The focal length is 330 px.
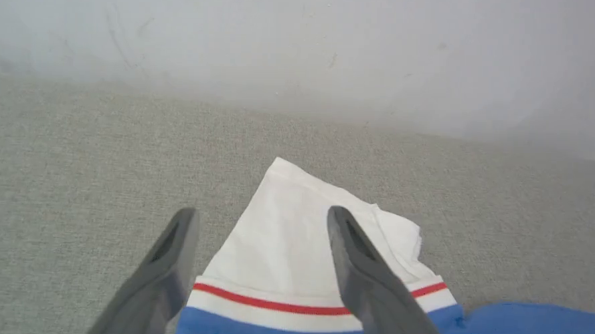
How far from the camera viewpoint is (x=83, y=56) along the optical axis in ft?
1.345

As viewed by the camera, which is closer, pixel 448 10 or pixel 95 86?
pixel 448 10

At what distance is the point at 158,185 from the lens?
0.247 m

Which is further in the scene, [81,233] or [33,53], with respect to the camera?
[33,53]

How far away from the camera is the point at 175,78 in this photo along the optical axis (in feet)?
1.462

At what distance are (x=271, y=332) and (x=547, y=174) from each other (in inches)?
15.67

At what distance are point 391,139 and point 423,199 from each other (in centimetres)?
8.9

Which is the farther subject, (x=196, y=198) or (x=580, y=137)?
(x=580, y=137)

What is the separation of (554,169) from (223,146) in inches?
16.28

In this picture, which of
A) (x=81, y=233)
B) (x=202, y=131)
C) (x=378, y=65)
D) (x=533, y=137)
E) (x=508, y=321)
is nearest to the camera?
(x=81, y=233)

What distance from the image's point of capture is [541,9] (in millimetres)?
391

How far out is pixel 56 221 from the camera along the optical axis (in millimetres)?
207

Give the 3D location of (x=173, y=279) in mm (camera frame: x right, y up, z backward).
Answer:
(-31, -28, -81)

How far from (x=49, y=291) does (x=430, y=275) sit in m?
0.250

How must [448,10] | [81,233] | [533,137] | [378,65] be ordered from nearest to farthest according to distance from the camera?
[81,233] < [448,10] < [378,65] < [533,137]

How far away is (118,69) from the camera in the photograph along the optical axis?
42.9 centimetres

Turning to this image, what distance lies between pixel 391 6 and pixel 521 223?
266mm

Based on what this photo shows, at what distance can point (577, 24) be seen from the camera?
1.341 ft

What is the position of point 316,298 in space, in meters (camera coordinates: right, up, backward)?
(0.012, -0.087, -0.218)

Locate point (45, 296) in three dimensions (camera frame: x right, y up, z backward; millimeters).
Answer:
(-143, -74, -177)

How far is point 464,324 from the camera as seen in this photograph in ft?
0.758

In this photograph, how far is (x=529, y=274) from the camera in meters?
0.285

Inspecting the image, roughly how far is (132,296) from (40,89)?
0.315 metres
